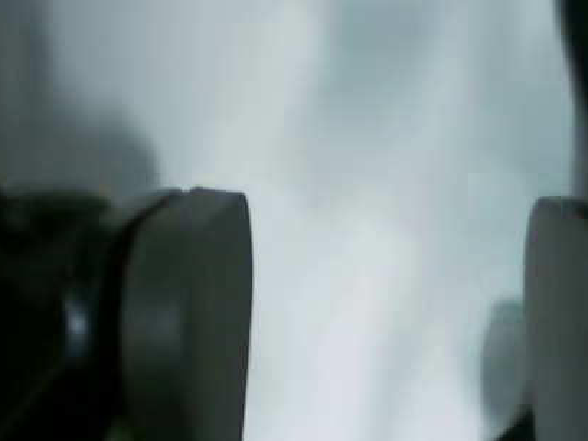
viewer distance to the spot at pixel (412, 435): 11.0 inches.
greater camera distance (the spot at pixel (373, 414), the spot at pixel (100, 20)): The spot at pixel (100, 20).
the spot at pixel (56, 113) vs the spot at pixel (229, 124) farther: The spot at pixel (56, 113).
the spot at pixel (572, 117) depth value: 9.5 inches.
